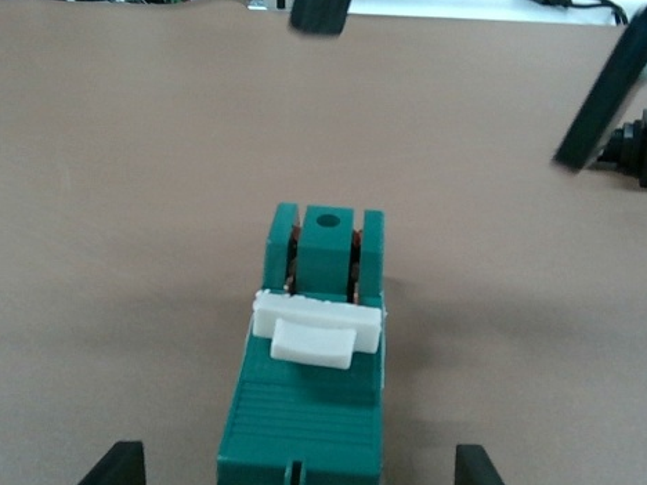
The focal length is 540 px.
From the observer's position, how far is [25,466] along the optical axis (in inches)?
6.47

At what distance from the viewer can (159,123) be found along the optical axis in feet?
1.26

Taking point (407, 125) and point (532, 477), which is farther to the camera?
point (407, 125)

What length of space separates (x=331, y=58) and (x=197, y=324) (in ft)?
1.22

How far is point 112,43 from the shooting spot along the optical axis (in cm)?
53.8

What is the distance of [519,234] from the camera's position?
281 millimetres

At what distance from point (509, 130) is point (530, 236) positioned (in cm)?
14.2

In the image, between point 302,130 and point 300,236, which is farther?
point 302,130

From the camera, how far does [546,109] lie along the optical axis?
431 millimetres

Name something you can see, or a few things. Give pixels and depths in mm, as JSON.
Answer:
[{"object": "switch", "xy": [306, 400], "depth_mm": 151}]

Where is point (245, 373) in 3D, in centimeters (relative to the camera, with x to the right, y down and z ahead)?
(-2.3, 3.9, 15.9)

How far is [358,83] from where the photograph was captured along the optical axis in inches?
18.31

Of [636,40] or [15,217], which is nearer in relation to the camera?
[636,40]

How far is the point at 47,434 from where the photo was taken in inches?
6.85

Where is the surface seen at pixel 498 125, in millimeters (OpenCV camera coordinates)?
(131, -88, 404)

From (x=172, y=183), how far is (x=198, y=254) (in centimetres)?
7.4

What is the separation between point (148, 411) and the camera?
183 mm

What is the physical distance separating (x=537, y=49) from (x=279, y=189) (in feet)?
1.34
